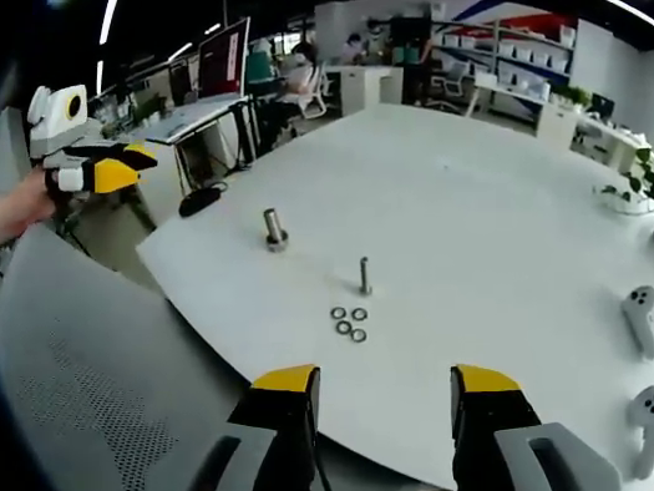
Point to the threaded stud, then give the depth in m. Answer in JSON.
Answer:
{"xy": [365, 276], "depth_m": 0.304}

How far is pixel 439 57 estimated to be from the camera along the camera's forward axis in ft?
13.325

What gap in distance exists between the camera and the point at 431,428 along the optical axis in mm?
192

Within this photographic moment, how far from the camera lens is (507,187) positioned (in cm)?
48.2

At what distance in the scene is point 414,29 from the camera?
2.991 meters

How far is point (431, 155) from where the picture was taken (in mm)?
624

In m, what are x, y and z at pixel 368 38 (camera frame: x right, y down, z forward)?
(0.561, -3.919, 3.809)

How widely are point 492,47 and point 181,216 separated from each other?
563.2 centimetres

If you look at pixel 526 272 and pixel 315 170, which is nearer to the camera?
pixel 526 272

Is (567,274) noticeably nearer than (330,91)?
Yes

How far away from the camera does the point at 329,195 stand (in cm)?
51.7

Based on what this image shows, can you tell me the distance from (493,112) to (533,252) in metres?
5.192

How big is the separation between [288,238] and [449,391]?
0.322 metres

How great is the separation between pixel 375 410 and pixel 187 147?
3.079 metres

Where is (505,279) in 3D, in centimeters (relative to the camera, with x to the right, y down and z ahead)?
(24.5, 4.8, 30.5)

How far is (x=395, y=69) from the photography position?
10.698 ft

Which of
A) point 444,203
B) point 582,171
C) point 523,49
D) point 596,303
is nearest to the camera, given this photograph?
point 596,303

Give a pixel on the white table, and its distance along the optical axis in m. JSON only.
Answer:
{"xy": [477, 214], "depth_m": 0.418}

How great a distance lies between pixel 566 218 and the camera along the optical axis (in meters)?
0.380
